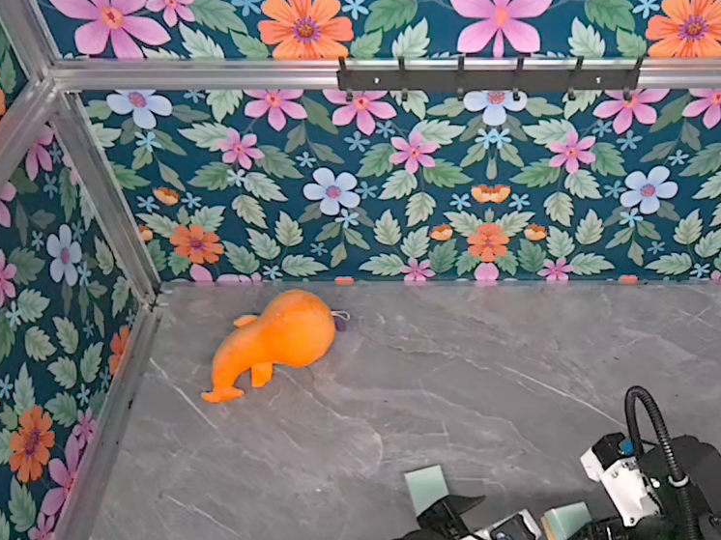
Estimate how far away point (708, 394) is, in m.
1.089
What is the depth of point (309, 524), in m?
0.952
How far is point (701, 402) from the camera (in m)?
1.090
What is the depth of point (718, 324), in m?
1.178
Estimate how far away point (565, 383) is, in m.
1.096
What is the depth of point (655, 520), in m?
0.682
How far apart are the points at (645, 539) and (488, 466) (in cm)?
36.1
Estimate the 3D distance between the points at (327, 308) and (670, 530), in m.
0.645
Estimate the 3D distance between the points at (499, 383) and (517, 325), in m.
0.125
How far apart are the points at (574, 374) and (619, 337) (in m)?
0.110
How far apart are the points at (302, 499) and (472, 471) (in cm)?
23.8
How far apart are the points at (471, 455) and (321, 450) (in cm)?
21.8
